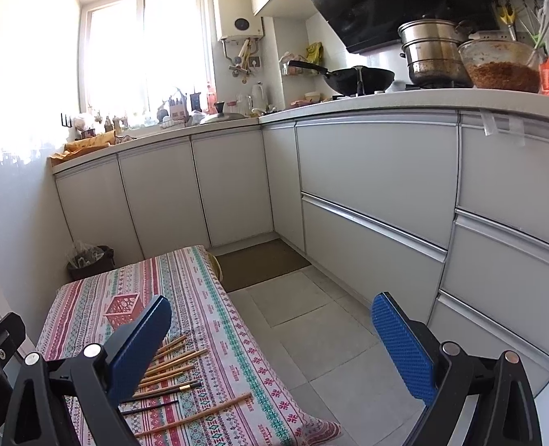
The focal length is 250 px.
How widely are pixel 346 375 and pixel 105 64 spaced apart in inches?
96.03

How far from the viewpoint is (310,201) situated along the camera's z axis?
1.085 metres

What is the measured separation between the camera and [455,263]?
480 mm

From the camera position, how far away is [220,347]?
459 millimetres

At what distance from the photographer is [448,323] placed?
1.678 feet

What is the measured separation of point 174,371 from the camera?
1.297ft

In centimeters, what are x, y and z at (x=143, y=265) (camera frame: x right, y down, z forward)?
(-47.2, 15.4, 81.1)

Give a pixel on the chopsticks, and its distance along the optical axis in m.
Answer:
[173,360], 0.422 m

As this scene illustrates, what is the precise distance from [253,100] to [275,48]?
0.438 metres

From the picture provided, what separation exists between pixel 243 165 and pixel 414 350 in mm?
1385

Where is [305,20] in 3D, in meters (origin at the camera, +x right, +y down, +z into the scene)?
(0.238, -1.537, 1.428)

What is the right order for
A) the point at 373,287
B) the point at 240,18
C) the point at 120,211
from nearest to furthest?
the point at 373,287 → the point at 120,211 → the point at 240,18

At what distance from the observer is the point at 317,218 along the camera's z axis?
3.495 feet

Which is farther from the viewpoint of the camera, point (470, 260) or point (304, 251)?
point (304, 251)

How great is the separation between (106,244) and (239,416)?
1.250m

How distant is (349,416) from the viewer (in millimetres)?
523

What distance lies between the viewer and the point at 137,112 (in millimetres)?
1574
